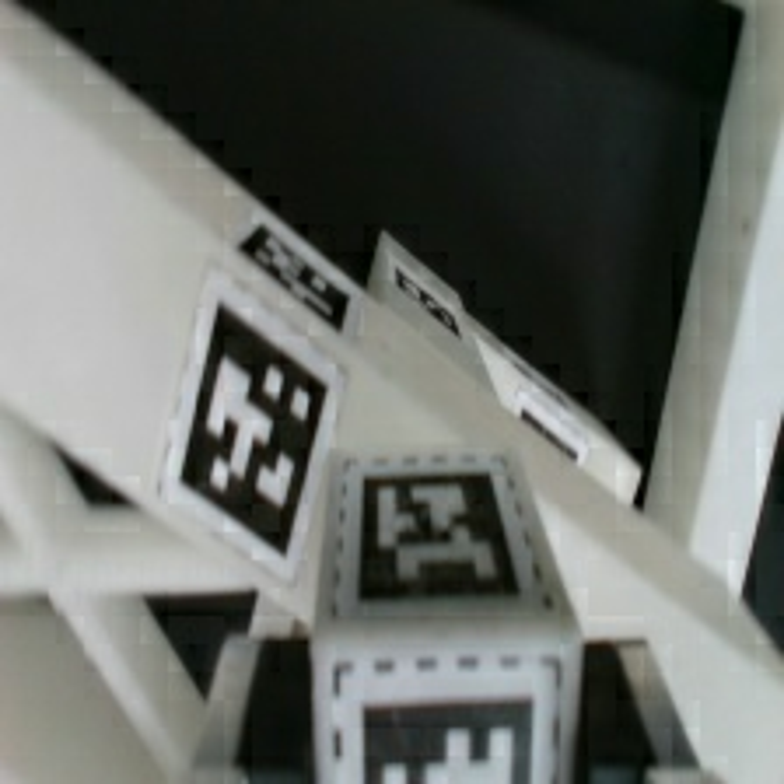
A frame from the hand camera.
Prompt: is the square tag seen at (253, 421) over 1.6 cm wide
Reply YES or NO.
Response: YES

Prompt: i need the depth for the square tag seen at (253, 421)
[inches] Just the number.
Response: 4.5

